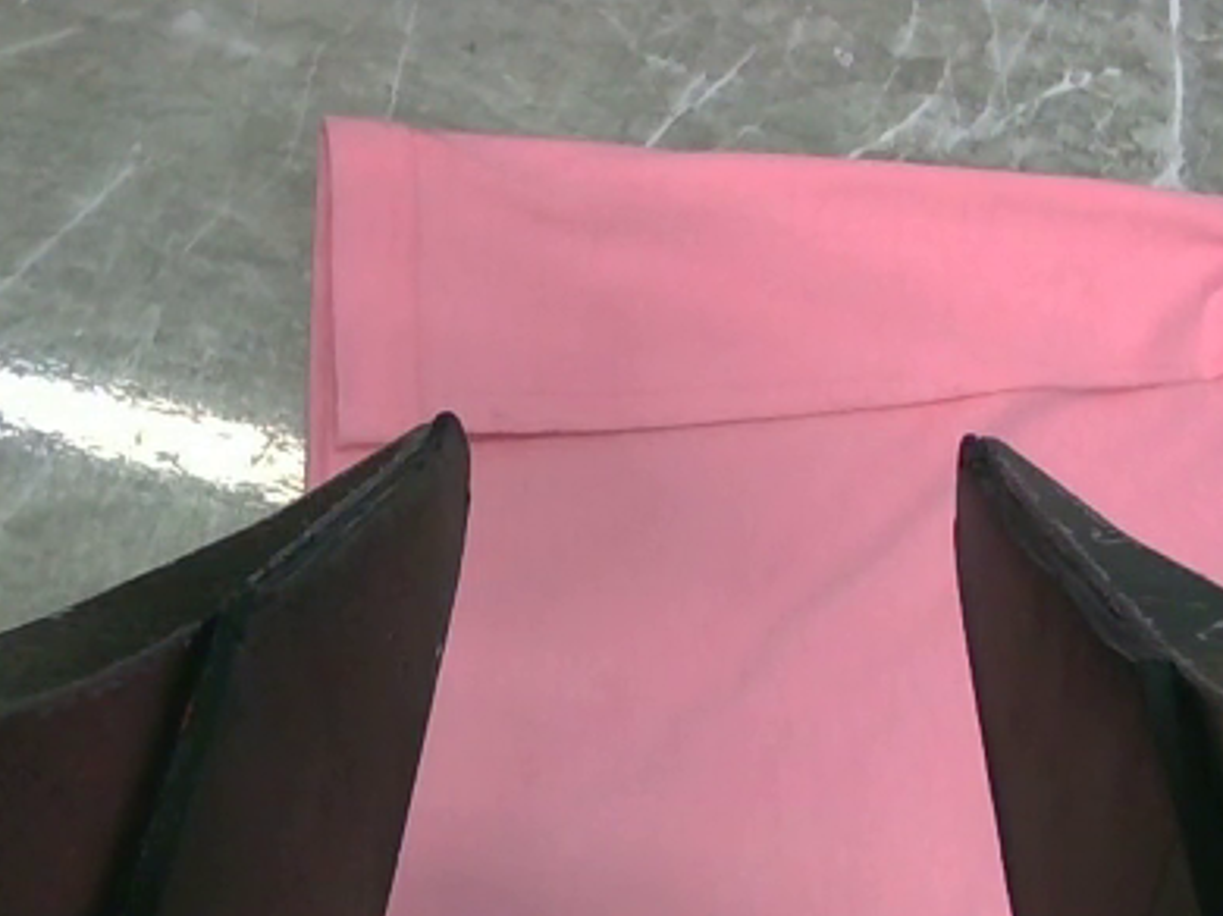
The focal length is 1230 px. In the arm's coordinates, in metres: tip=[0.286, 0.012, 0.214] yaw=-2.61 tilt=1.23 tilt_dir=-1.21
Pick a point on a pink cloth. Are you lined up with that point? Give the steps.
Pink cloth: at (704, 823)
Where the gripper would land if lowered straight down: (418, 584)
Gap right in the picture ≈ 0.084 m
Gap up in the picture ≈ -0.061 m
Picture right, in the arm's axes = (cos(yaw), sin(yaw)) = (cos(-2.61), sin(-2.61)) = (-0.862, -0.507)
Picture up, in the arm's axes = (-sin(yaw), cos(yaw)) = (0.507, -0.862)
Move = gap right * picture right + gap up * picture up = 0.084 * (-0.862, -0.507) + (-0.061) * (0.507, -0.862) = (-0.103, 0.010) m
Target = tip + move = (0.286, 0.012) + (-0.103, 0.010) = (0.183, 0.022) m
Length of the move = sqrt((-0.103)^2 + 0.010^2) = 0.103 m
Lined up (within 0.02 m)? 0.103 >= 0.02, so no
